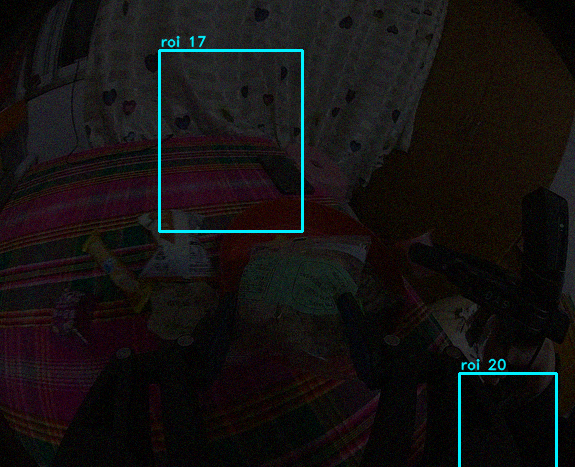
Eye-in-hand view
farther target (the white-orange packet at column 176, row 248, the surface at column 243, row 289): the white-orange packet at column 176, row 248
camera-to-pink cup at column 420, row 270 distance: 176 millimetres
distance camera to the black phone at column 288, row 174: 455 millimetres
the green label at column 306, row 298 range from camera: 106 millimetres
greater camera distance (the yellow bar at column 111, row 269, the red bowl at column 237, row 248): the red bowl
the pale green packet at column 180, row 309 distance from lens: 182 millimetres
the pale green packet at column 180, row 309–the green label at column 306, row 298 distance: 137 millimetres
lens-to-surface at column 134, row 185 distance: 316 millimetres
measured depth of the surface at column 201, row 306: 192 millimetres
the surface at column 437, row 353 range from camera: 65 millimetres
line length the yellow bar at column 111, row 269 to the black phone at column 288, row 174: 375 millimetres
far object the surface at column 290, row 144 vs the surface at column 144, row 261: the surface at column 290, row 144
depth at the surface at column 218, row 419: 137 millimetres
